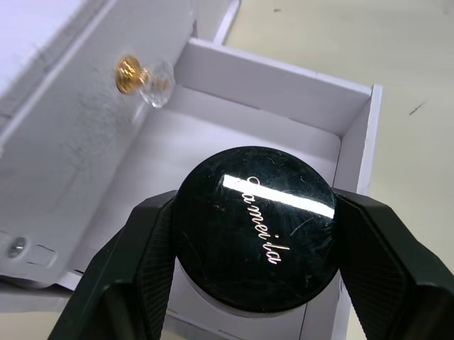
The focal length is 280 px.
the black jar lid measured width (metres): 0.046
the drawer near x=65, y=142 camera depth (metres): 0.089
